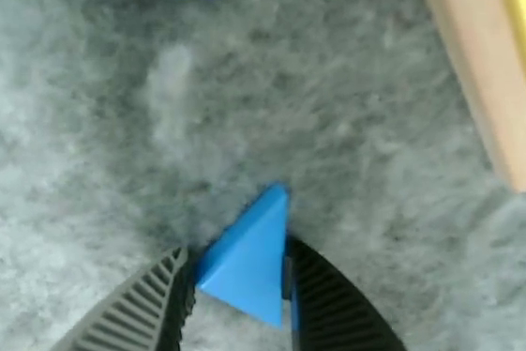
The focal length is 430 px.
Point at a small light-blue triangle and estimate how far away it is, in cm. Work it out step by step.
Location: (247, 259)
Edges: (205, 251), (284, 255)
Size in the image = √((284 - 205)² + (255 - 251)²) = 79 px
True size ≈ 2.1 cm
Depth = focal length · true size / size in the image = 430 · 2.1 / 79 = 11.4 cm
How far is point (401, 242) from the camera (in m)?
0.119
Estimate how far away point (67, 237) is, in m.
0.106
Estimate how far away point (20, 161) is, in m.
0.095
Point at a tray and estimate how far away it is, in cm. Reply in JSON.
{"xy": [484, 82], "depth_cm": 9.2}
